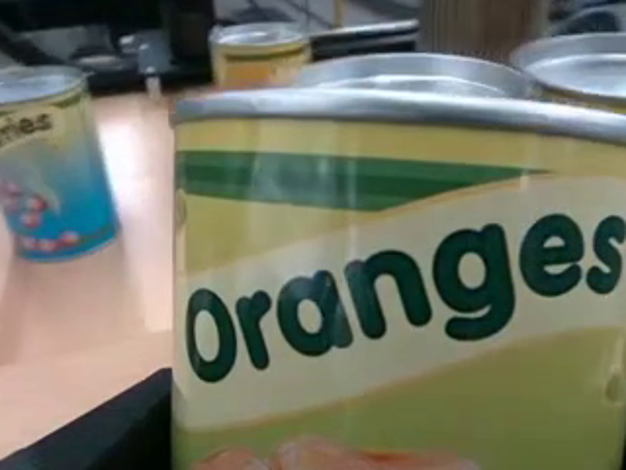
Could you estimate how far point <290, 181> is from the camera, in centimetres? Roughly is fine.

About 7cm.

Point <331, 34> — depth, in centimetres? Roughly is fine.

About 78cm.

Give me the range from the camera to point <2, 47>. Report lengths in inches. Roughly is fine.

About 25in.

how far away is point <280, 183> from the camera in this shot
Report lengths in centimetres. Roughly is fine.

About 7cm.

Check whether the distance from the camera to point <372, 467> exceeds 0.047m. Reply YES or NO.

YES.

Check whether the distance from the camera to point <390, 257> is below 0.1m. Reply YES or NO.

YES.

